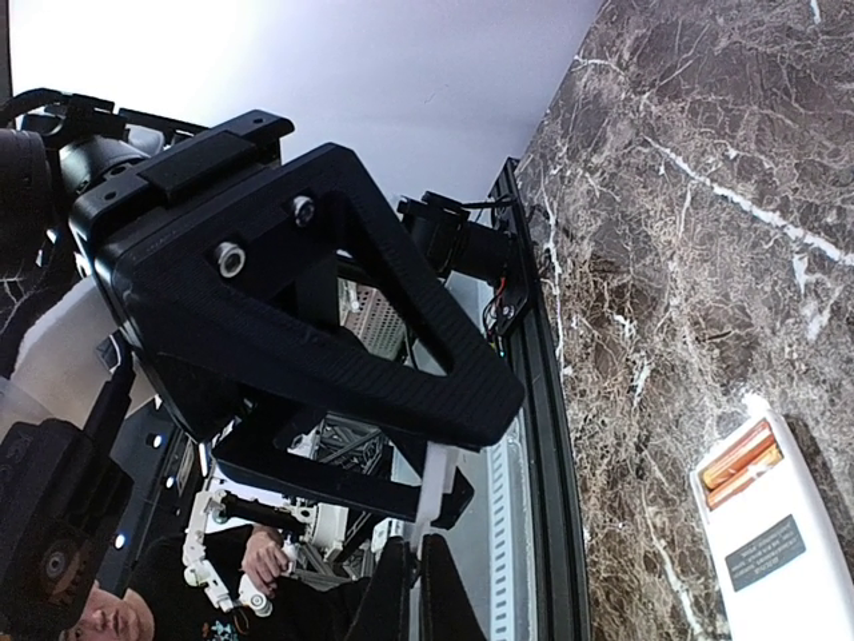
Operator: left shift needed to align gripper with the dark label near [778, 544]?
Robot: no
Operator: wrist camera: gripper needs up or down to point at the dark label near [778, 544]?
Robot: down
